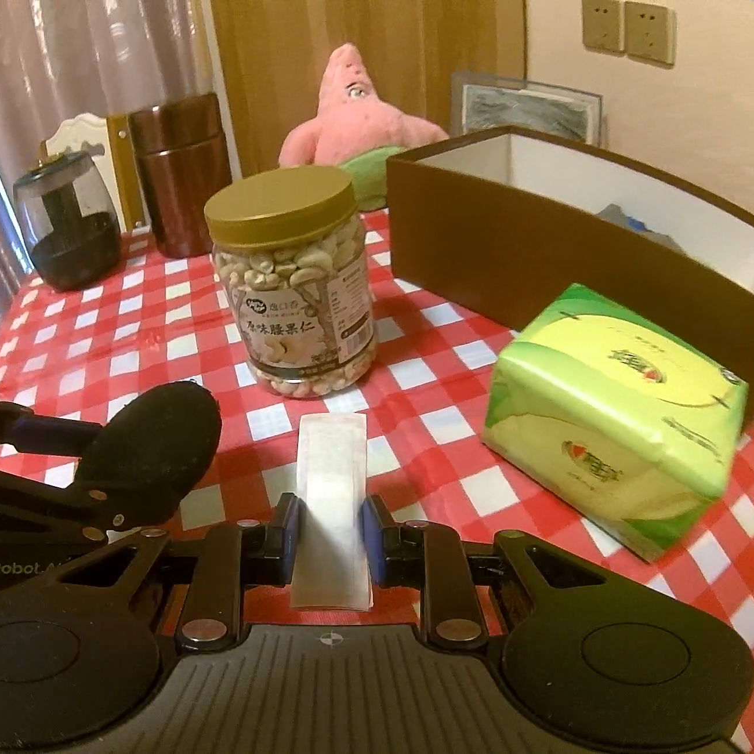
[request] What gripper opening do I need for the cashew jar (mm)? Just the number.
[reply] 88
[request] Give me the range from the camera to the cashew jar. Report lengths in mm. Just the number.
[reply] 218
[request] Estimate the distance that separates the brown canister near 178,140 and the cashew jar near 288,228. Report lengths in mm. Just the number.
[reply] 294
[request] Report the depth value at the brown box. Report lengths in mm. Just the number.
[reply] 282
